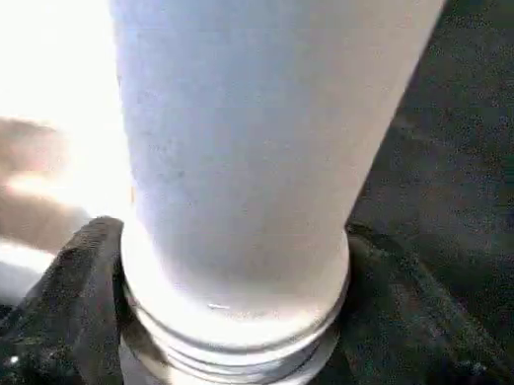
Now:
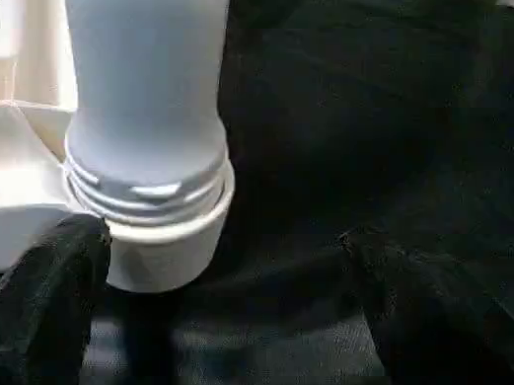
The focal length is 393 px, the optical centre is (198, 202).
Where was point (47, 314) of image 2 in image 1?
on the gripper
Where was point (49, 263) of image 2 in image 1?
on the gripper
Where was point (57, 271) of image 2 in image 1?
on the gripper
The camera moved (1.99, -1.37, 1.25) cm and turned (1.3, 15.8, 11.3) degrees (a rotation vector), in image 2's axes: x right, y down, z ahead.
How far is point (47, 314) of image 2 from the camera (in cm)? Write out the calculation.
Same point in image 1: it moves with the camera, so can't triangulate
Estimated depth ≈ 6.7 cm
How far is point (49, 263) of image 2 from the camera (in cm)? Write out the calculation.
Same point in image 1: it moves with the camera, so can't triangulate
Estimated depth ≈ 7.6 cm
